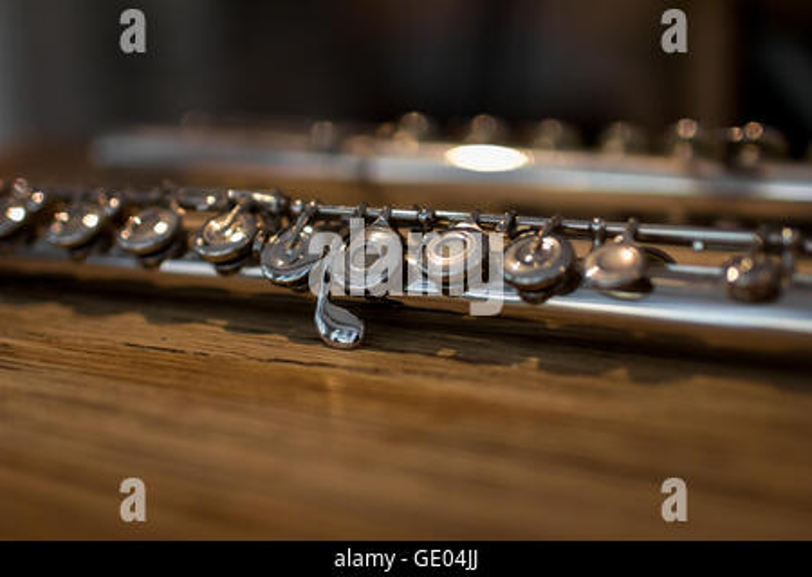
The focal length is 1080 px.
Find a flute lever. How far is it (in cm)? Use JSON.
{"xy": [336, 316], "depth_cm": 28.1}
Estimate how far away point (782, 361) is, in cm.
26.0
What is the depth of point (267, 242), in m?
0.291
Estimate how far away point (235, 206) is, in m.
0.304
